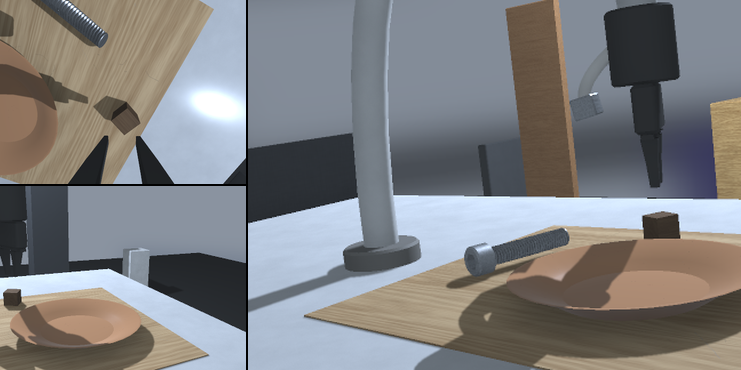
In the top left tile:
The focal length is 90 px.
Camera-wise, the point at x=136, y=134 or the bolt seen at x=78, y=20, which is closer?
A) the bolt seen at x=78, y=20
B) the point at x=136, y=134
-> A
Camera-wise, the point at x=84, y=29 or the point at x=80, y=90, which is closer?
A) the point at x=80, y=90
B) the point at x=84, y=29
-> B
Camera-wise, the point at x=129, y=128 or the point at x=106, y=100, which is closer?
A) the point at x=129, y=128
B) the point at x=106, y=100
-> A
